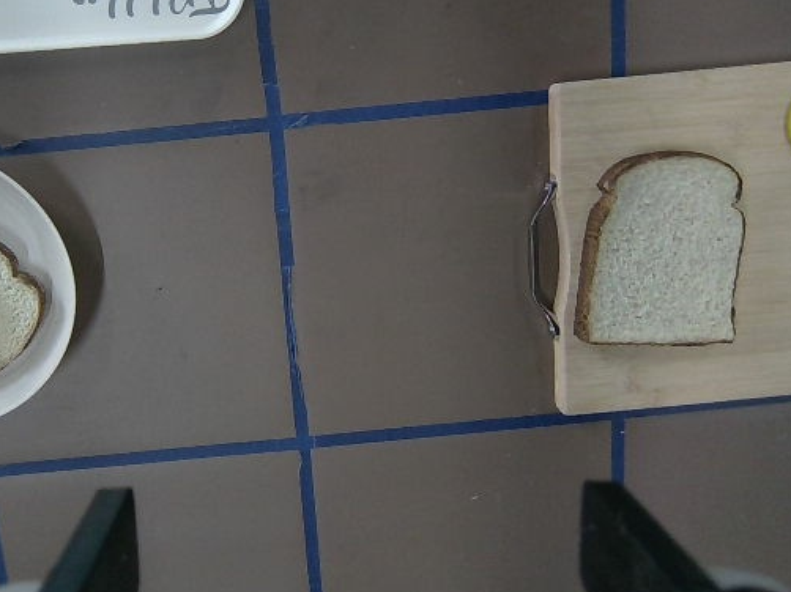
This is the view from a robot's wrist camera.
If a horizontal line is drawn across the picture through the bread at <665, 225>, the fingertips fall below it.
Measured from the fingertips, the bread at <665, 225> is 41.3 centimeters away.
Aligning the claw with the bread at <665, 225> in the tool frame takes 23.5 centimeters right and 3.5 centimeters up.
